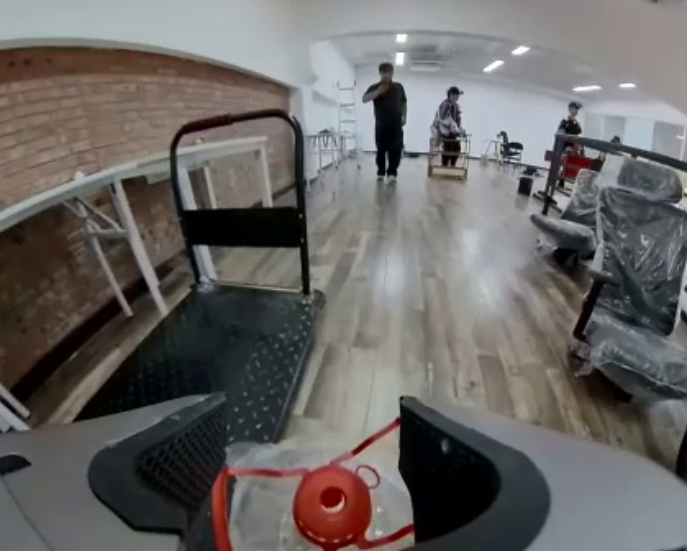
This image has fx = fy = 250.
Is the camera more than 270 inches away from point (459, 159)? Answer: nope
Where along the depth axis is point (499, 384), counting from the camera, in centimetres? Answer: 80.1 centimetres
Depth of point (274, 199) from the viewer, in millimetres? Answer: 3007 millimetres
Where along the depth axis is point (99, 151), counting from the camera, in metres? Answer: 0.812 metres
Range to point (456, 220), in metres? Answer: 2.280 metres
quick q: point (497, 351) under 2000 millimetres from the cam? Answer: yep
